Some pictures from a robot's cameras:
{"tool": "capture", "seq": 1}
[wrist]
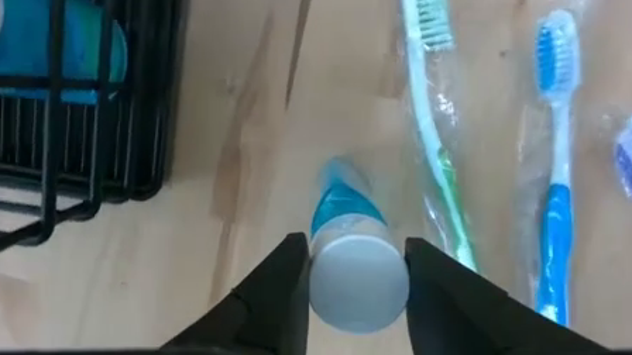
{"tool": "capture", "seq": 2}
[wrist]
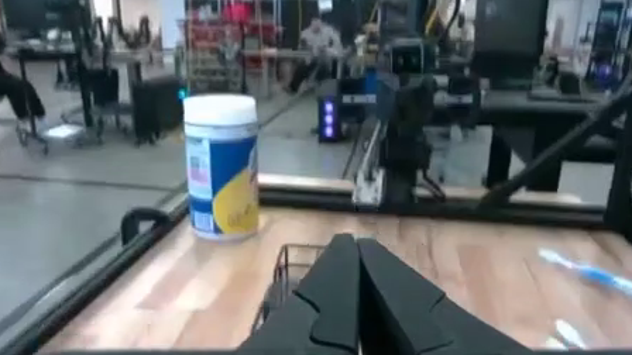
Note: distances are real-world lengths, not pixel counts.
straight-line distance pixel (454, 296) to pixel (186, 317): 0.30 metres.
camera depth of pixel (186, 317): 0.49 metres.
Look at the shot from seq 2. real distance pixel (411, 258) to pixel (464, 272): 0.07 metres.
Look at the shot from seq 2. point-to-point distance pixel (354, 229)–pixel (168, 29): 4.54 metres.
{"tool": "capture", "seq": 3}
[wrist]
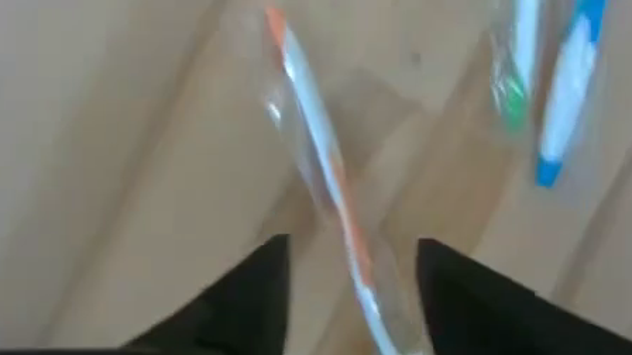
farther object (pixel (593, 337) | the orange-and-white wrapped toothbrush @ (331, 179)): The orange-and-white wrapped toothbrush @ (331, 179).
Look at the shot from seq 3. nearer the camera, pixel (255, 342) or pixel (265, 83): Pixel (255, 342).
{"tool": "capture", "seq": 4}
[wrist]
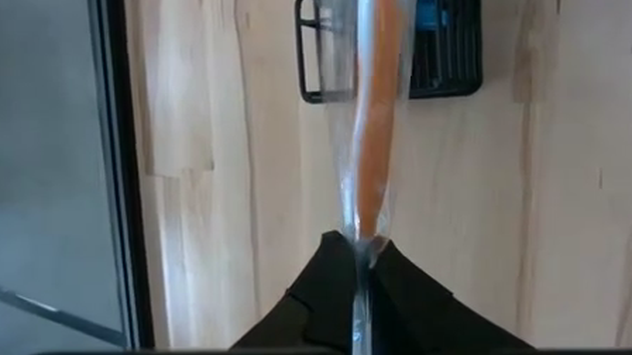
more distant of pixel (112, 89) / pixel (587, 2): Pixel (112, 89).
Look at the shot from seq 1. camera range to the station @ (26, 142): 0.18 metres.
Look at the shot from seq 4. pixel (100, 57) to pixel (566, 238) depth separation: 0.14 metres.
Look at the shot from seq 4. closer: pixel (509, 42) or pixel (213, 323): Pixel (509, 42).
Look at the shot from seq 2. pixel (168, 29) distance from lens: 4.64 metres.
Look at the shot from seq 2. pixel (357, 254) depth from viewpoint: 0.09 metres.
